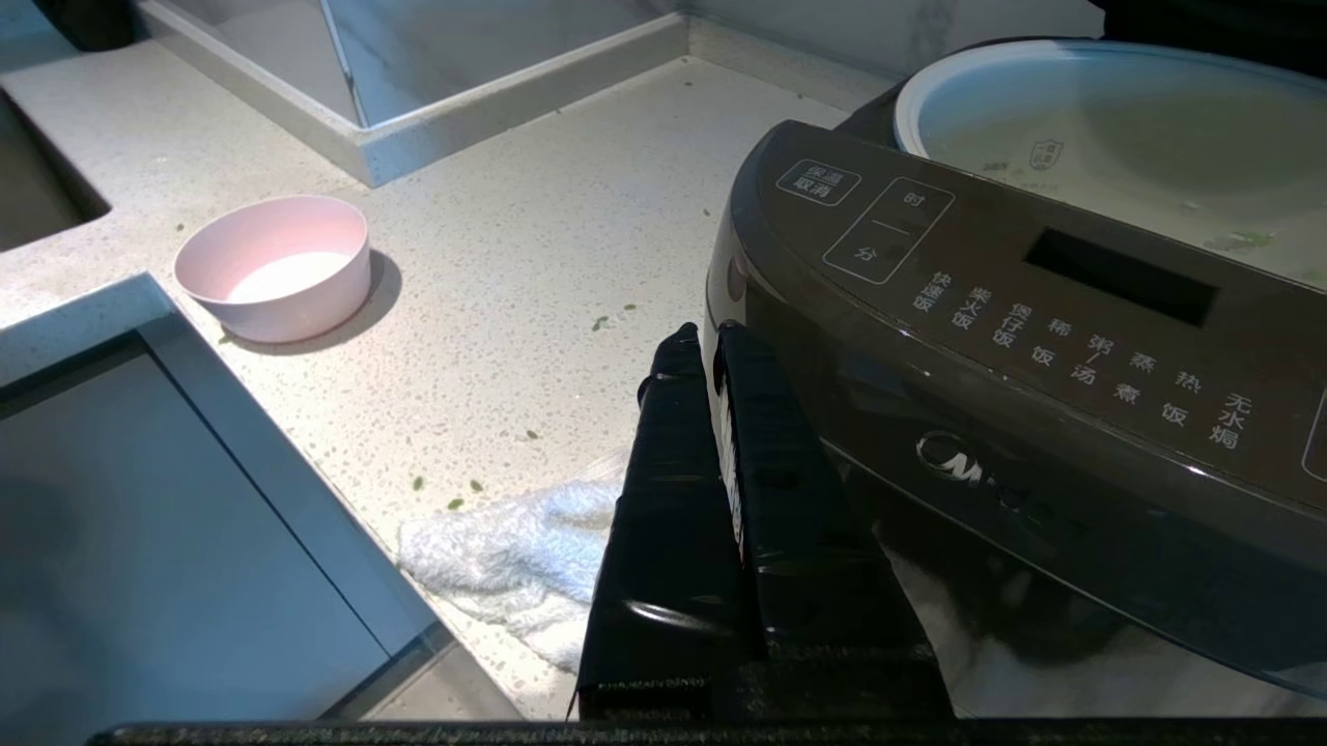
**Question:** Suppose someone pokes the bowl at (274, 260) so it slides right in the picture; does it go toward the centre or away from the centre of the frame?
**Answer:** toward the centre

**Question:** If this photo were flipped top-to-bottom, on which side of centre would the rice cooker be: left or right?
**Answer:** right

